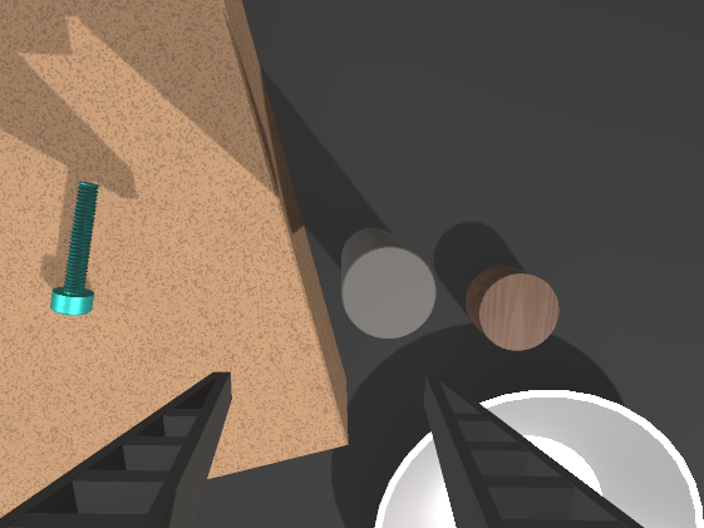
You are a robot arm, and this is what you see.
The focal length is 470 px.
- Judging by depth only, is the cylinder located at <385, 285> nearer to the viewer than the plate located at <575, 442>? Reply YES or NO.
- YES
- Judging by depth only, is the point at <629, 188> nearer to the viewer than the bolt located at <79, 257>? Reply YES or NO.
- NO
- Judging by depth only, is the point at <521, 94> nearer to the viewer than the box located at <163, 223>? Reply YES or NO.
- NO
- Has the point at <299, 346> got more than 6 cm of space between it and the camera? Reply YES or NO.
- YES
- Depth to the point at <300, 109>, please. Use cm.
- That's 19.8 cm.
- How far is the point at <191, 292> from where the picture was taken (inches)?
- Maybe 5.9 in.
